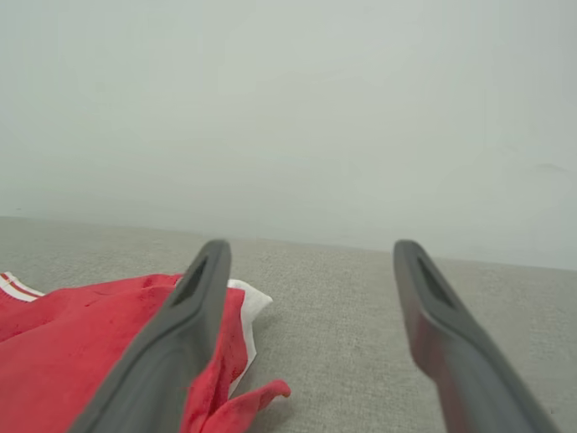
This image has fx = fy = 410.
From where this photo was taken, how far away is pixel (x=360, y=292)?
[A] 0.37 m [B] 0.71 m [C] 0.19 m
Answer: [A]
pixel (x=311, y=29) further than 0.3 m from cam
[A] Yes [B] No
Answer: [A]
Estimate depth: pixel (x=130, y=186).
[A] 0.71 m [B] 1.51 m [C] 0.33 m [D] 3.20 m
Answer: [A]
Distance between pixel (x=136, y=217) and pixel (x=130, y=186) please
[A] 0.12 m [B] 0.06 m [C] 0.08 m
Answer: [B]
